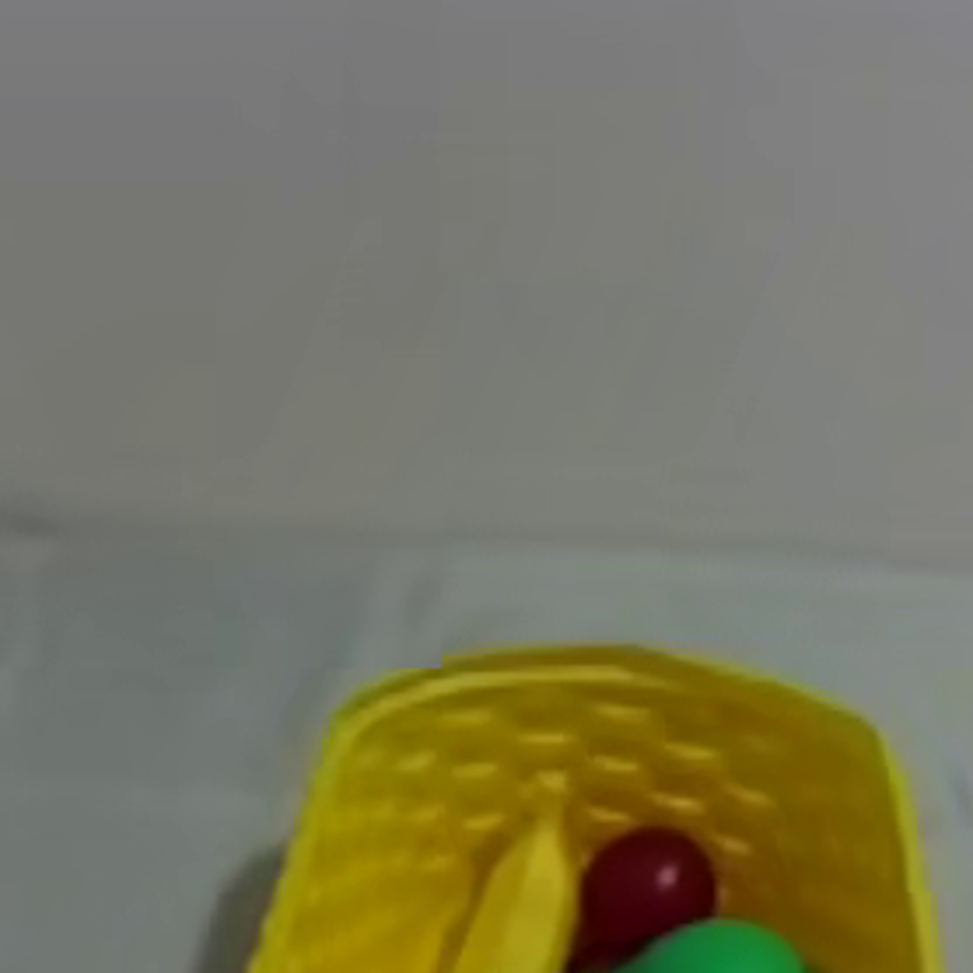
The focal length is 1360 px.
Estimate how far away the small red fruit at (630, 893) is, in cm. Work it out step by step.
Actual size ≈ 5.0 cm
Endpoints: (578, 921), (705, 855)
Size in pixels = √((705 − 578)² + (921 − 855)²) = 143 px
Distance = focal length × actual size / size in pixels = 1360 × 5.0 / 143 = 47.6 cm
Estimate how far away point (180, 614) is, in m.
0.656
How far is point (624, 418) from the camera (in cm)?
67.2
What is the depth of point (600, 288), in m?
0.636
